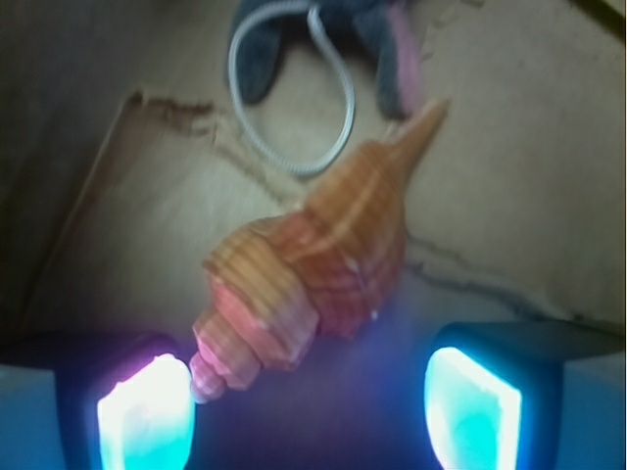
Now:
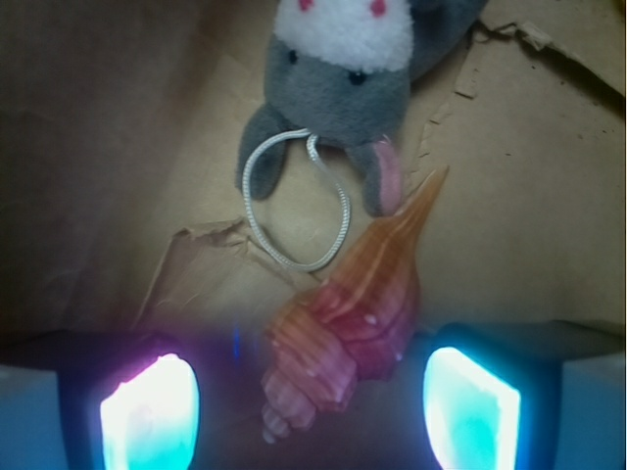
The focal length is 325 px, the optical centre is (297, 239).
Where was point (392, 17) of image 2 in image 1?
out of view
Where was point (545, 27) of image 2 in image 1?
out of view
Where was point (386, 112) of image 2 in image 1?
out of view
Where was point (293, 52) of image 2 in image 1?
out of view
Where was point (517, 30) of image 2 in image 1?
out of view
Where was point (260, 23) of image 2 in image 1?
out of view
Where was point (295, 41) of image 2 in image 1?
out of view
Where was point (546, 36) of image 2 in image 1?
out of view
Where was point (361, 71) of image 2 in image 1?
out of view
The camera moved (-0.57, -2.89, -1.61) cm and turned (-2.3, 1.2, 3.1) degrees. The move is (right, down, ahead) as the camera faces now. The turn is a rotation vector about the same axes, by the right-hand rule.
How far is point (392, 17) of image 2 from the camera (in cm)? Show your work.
Same point in image 1: out of view, so can't triangulate
Depth by eye ≈ 6.5 cm
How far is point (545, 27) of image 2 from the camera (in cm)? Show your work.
Same point in image 1: out of view, so can't triangulate
Depth by eye ≈ 9.8 cm
